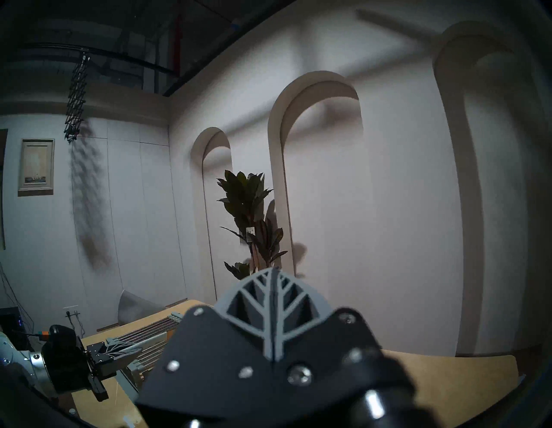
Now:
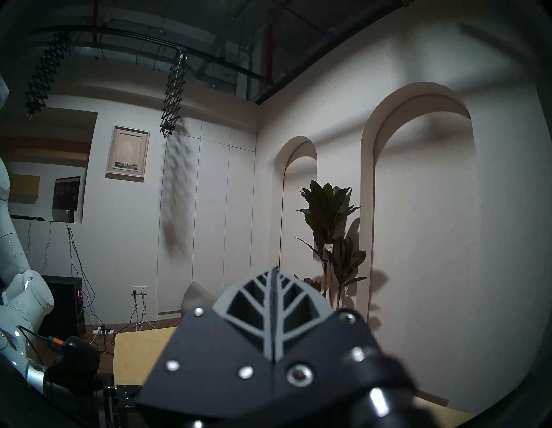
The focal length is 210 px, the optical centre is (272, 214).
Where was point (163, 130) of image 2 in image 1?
[68, 136]
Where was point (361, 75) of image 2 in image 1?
[263, 66]
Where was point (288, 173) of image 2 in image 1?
[206, 164]
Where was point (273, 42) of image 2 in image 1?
[179, 34]
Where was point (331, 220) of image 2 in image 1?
[250, 205]
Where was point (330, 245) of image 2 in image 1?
[252, 228]
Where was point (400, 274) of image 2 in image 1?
[315, 243]
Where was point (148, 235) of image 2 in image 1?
[67, 251]
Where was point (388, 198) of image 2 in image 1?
[296, 179]
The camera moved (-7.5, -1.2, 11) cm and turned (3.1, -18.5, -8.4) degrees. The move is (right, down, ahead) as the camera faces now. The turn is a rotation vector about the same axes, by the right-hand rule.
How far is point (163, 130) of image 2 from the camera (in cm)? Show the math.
In image 1: (68, 136)
Lens distortion: too large to triangulate
Depth by eye ≈ 180.3 cm
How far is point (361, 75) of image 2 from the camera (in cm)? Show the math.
In image 1: (263, 66)
Lens distortion: too large to triangulate
Depth by eye ≈ 165.6 cm
